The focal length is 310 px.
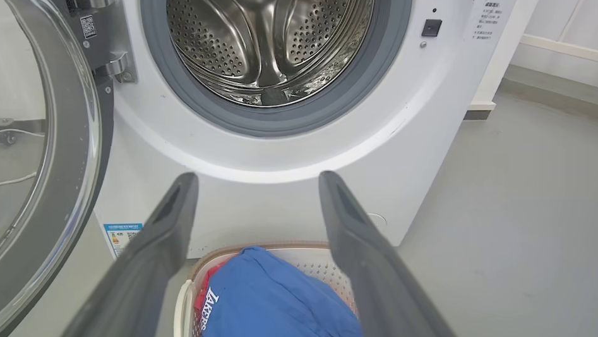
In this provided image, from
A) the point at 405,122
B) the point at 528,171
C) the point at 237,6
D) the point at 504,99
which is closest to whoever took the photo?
the point at 405,122

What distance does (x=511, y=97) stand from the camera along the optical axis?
5.100 ft

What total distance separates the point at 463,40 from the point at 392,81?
0.333 ft

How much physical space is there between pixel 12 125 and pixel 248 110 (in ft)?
0.993

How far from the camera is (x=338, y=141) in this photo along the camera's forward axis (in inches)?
20.58

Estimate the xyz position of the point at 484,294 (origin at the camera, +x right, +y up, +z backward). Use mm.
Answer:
(387, -264, -687)

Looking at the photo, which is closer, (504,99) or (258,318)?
(258,318)

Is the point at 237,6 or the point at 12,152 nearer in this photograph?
the point at 12,152

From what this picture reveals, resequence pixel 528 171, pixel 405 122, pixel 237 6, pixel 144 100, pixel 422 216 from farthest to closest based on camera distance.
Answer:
1. pixel 528 171
2. pixel 422 216
3. pixel 237 6
4. pixel 405 122
5. pixel 144 100

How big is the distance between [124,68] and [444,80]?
1.449 ft

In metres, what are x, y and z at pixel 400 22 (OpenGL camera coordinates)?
(0.132, 0.193, -0.419)

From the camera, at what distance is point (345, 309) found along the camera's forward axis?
0.502 metres

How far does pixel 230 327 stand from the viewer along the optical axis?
442mm

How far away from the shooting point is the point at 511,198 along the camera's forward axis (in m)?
0.945

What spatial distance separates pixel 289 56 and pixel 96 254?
2.194ft

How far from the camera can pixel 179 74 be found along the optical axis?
15.92 inches

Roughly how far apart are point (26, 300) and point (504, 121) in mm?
1558

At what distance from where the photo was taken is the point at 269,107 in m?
0.492

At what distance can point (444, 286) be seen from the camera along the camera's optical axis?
0.688 meters

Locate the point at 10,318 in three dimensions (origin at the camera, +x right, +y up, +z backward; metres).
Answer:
(-0.222, -0.116, -0.208)

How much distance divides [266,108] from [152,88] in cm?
17.5

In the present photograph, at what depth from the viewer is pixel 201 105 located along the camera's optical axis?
0.440 meters

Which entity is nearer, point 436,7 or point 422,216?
point 436,7
